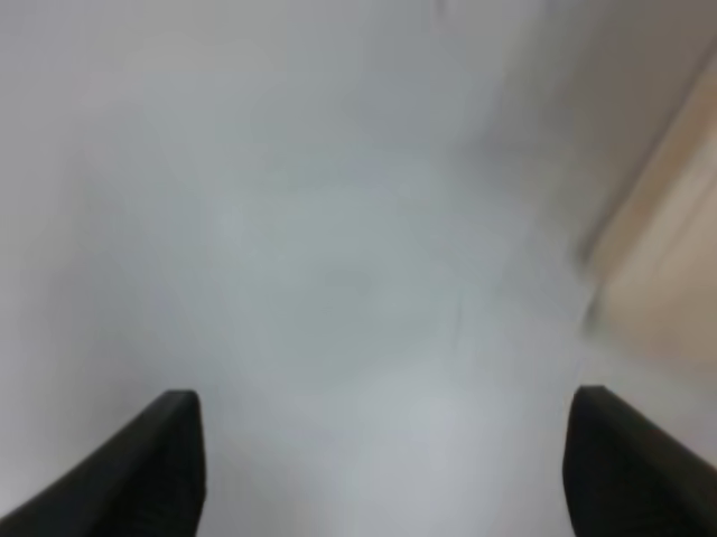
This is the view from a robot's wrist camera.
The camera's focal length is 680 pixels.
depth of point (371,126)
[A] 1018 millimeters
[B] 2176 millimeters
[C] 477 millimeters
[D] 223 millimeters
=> D
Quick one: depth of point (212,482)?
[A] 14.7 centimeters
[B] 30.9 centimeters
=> B
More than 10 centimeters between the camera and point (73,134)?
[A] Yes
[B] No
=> A
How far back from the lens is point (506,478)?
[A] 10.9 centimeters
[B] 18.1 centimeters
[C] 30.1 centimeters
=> C
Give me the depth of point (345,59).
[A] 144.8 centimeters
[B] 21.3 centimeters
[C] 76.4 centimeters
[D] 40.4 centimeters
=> B
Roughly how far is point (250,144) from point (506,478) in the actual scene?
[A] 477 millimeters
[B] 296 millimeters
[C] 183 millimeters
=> C
